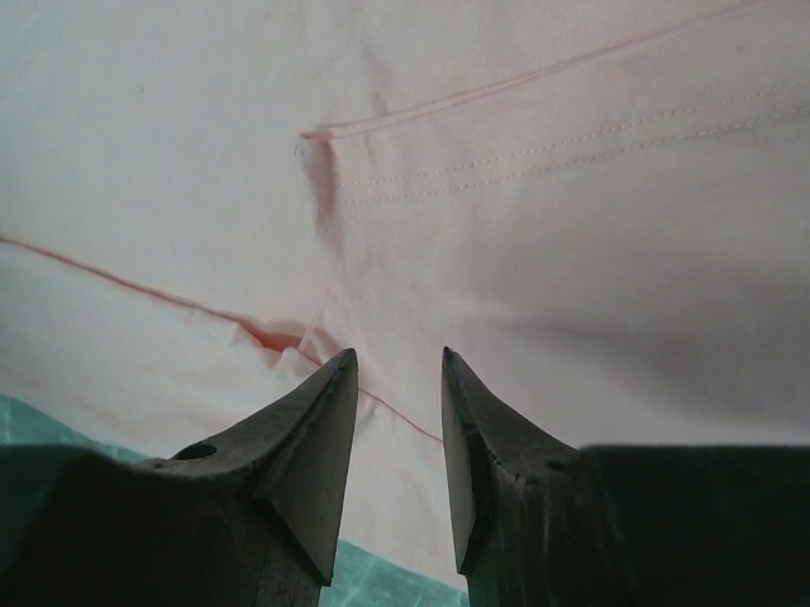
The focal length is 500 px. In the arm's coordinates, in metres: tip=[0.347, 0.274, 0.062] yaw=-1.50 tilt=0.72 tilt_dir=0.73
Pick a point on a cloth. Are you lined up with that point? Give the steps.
Cloth: pixel (566, 196)
Spot straight below the gripper: (459, 316)
Offset right in the image: about 0.034 m
Offset up in the image: about 0.046 m
Image right, in the arm's axes = (cos(yaw), sin(yaw)) = (cos(-1.50), sin(-1.50)) = (0.071, -0.997)
Image up, in the arm's axes = (-sin(yaw), cos(yaw)) = (0.997, 0.071)
Move = offset right * image right + offset up * image up = 0.034 * (0.071, -0.997) + 0.046 * (0.997, 0.071) = (0.048, -0.031) m
New position = tip + move = (0.347, 0.274) + (0.048, -0.031) = (0.395, 0.243) m
Length of the move = sqrt(0.048^2 + (-0.031)^2) = 0.057 m
Lined up (within 0.02 m)? 0.057 >= 0.02, so no
